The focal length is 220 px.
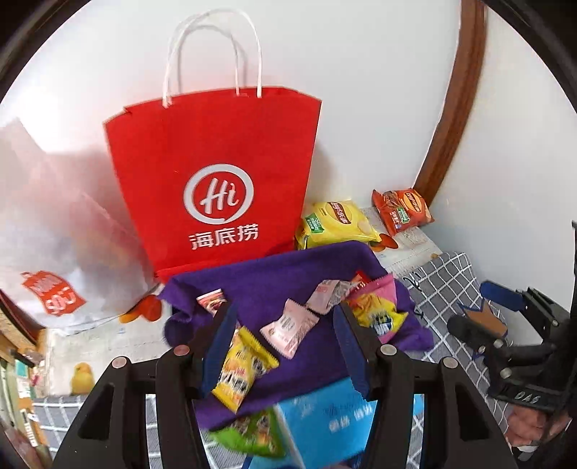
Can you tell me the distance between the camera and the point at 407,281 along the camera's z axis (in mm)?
366

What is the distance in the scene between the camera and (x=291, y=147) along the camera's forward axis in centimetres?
23.5

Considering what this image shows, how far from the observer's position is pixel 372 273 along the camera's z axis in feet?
1.16

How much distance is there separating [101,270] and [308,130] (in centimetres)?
30.5

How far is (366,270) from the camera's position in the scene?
362 mm

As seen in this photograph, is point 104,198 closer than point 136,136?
No

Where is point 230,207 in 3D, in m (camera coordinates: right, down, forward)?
(-0.065, -0.053, 0.268)

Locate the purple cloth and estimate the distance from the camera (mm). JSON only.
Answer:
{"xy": [274, 274], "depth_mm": 354}

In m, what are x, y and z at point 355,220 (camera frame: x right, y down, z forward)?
(0.149, -0.061, 0.437)

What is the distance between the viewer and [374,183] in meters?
0.50

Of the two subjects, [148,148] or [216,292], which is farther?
[216,292]

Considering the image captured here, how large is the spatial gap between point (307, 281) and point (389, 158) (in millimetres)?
358

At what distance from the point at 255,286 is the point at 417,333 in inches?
10.07

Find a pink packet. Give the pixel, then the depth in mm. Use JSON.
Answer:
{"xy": [289, 328], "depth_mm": 276}

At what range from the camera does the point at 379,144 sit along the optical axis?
41.4 centimetres

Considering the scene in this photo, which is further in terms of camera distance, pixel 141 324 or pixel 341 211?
pixel 341 211

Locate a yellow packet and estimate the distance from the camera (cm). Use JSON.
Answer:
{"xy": [240, 375], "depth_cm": 20.2}

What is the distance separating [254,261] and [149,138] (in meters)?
0.23

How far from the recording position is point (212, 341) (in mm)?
82

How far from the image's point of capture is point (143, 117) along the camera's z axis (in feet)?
0.49
